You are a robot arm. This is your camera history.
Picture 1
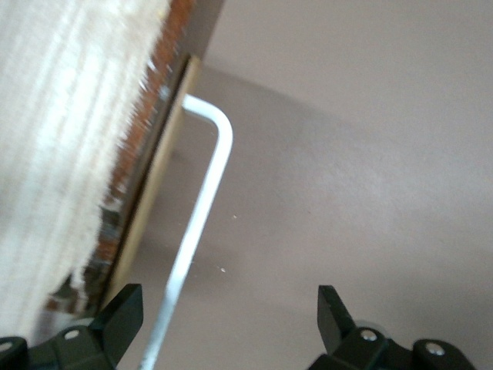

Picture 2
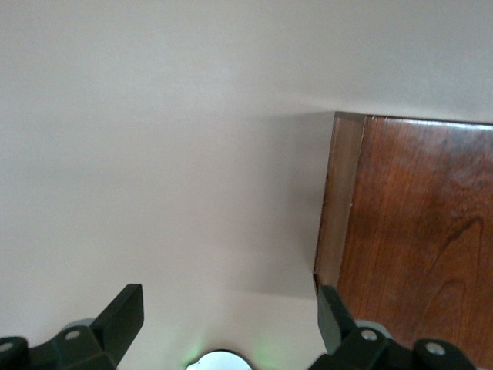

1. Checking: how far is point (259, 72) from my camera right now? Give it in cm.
55.2
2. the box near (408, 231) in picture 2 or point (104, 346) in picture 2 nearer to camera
point (104, 346) in picture 2
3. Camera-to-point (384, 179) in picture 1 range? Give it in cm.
31.1
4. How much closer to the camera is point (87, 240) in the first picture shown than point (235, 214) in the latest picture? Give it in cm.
50.3
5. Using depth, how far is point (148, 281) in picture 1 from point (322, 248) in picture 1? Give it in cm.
18.0
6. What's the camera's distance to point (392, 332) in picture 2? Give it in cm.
42.5
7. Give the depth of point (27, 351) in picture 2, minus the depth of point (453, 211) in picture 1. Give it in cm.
-21.5
